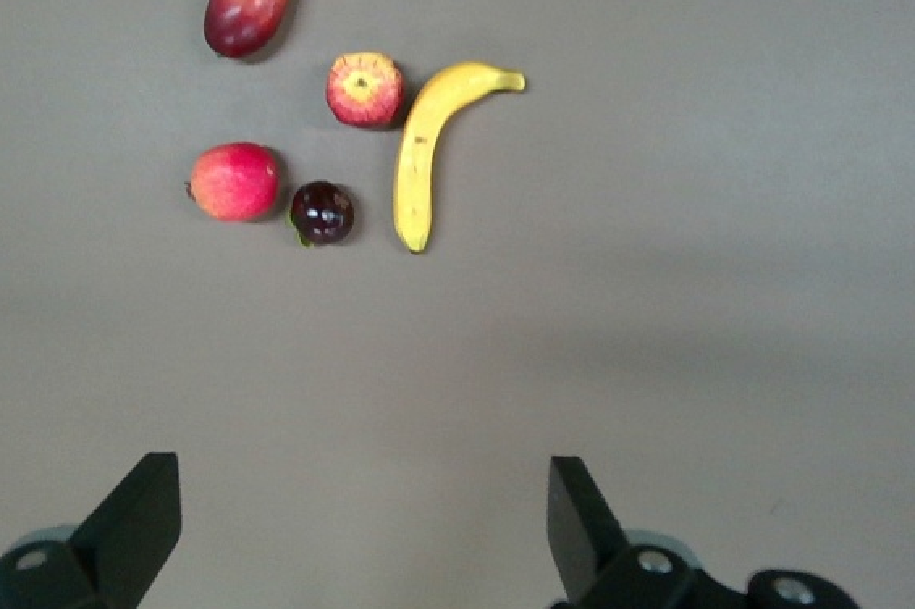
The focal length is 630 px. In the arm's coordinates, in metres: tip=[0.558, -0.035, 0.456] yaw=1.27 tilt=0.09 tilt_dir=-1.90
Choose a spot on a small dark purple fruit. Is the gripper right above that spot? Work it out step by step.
Small dark purple fruit: at (320, 207)
Going straight down, the gripper lands at: (435, 273)
Gap right in the image: about -0.102 m
Gap up in the image: about 0.068 m
Image right, in the arm's axes = (cos(yaw), sin(yaw)) = (cos(1.27), sin(1.27)) = (0.296, 0.955)
Image up, in the arm's axes = (-sin(yaw), cos(yaw)) = (-0.955, 0.296)
Move = gap right * image right + gap up * image up = -0.102 * (0.296, 0.955) + 0.068 * (-0.955, 0.296) = (-0.095, -0.077) m
New position = tip + move = (0.558, -0.035) + (-0.095, -0.077) = (0.463, -0.112) m
Length of the move = sqrt((-0.095)^2 + (-0.077)^2) = 0.122 m
Lined up (within 0.02 m)? 0.122 >= 0.02, so no
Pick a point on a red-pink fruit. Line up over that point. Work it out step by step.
Red-pink fruit: at (233, 180)
Going straight down, the gripper lands at: (435, 273)
Gap right in the image: about -0.176 m
Gap up in the image: about 0.094 m
Image right, in the arm's axes = (cos(yaw), sin(yaw)) = (cos(1.27), sin(1.27)) = (0.296, 0.955)
Image up, in the arm's axes = (-sin(yaw), cos(yaw)) = (-0.955, 0.296)
Move = gap right * image right + gap up * image up = -0.176 * (0.296, 0.955) + 0.094 * (-0.955, 0.296) = (-0.142, -0.140) m
New position = tip + move = (0.558, -0.035) + (-0.142, -0.140) = (0.416, -0.175) m
Length of the move = sqrt((-0.142)^2 + (-0.140)^2) = 0.199 m
Lined up to begin with (within 0.02 m)? 0.199 >= 0.02, so no
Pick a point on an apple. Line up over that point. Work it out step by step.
Apple: at (362, 83)
Going straight down, the gripper lands at: (435, 273)
Gap right in the image: about -0.056 m
Gap up in the image: about 0.175 m
Image right, in the arm's axes = (cos(yaw), sin(yaw)) = (cos(1.27), sin(1.27)) = (0.296, 0.955)
Image up, in the arm's axes = (-sin(yaw), cos(yaw)) = (-0.955, 0.296)
Move = gap right * image right + gap up * image up = -0.056 * (0.296, 0.955) + 0.175 * (-0.955, 0.296) = (-0.184, -0.002) m
New position = tip + move = (0.558, -0.035) + (-0.184, -0.002) = (0.374, -0.037) m
Length of the move = sqrt((-0.184)^2 + (-0.002)^2) = 0.184 m
Lined up to begin with (within 0.02 m)? 0.184 >= 0.02, so no
